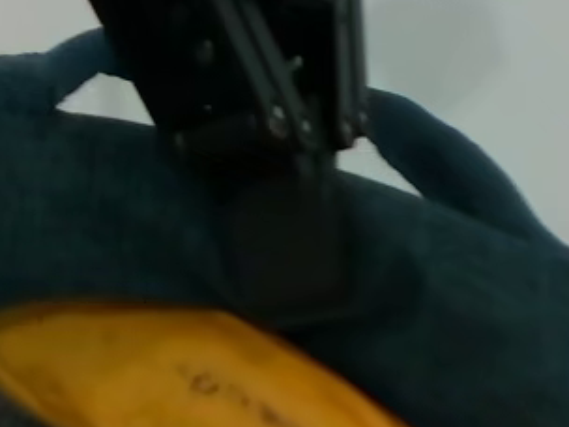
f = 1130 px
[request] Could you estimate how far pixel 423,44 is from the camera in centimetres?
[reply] 49.5 cm
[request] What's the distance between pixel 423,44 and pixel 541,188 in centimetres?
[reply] 8.2 cm
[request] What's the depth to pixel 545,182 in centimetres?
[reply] 47.3 cm
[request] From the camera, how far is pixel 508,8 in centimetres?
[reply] 52.4 cm
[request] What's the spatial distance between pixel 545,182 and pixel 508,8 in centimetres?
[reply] 9.6 cm
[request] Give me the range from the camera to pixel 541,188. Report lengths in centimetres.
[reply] 47.0 cm
